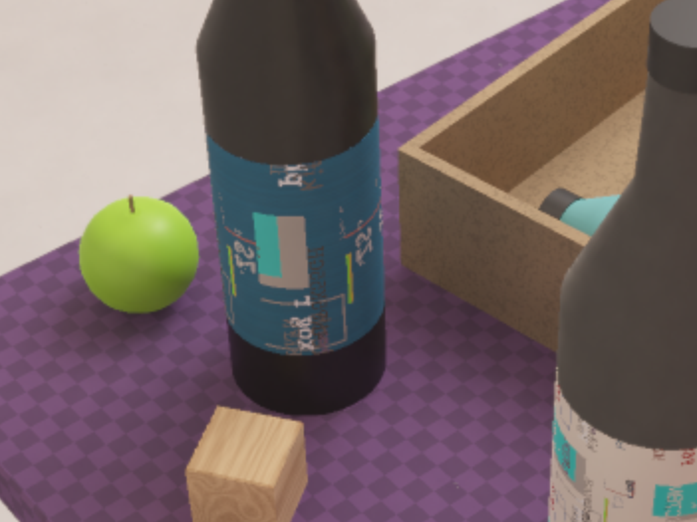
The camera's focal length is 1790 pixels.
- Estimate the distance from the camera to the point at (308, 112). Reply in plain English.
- Looking through the camera, the point at (308, 112) is about 73.1 cm away.
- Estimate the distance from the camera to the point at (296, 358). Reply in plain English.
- Looking through the camera, the point at (296, 358) is about 82.0 cm away.
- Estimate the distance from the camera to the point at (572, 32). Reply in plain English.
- Looking through the camera, the point at (572, 32) is about 94.8 cm away.
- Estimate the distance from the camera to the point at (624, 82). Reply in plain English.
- Looking through the camera, the point at (624, 82) is about 100.7 cm away.
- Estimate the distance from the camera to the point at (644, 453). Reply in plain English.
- Looking through the camera, the point at (644, 453) is about 62.0 cm away.
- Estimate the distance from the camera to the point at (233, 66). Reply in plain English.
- Looking through the camera, the point at (233, 66) is about 72.7 cm away.
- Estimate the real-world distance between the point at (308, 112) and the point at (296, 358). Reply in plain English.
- The estimated distance from the point at (296, 358) to the point at (308, 112) is 13.9 cm.
